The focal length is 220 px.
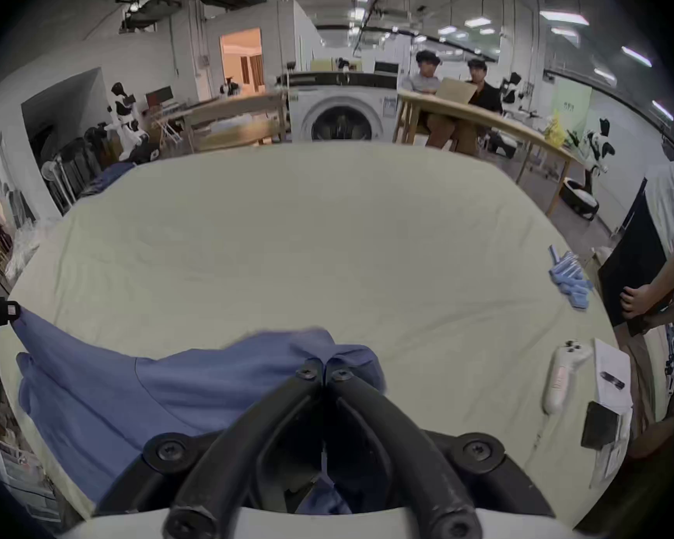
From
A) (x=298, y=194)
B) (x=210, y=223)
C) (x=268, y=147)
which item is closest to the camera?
(x=210, y=223)

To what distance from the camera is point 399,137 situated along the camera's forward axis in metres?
1.14

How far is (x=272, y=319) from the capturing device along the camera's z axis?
0.850ft

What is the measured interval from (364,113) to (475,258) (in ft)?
3.48

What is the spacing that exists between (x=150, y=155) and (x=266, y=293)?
3858 millimetres

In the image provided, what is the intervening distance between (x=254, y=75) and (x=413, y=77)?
508.5 centimetres

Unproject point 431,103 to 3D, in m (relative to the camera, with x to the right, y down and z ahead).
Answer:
(0.529, -0.888, 0.904)

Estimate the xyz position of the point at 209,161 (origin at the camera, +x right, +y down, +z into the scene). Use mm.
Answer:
(-455, -392, 648)

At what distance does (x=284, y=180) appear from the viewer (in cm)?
50.4

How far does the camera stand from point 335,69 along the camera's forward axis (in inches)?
33.07

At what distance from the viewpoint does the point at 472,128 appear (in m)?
1.25

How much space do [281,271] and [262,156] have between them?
0.53 meters

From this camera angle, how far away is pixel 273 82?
13.419 ft

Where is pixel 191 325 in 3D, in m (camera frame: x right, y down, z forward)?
(-0.188, 0.074, 0.242)

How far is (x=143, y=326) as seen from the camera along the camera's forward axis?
0.23m

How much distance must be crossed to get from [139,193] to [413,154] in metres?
0.95

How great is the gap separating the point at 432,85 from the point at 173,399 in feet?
8.06

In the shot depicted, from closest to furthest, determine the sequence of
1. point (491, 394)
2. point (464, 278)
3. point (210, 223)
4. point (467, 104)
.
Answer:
point (491, 394) < point (464, 278) < point (210, 223) < point (467, 104)

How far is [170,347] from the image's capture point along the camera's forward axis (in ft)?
0.71

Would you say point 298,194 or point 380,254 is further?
point 298,194

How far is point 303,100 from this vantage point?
37.10 inches

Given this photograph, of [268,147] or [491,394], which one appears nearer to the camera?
[491,394]

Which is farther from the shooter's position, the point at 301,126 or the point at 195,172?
the point at 301,126
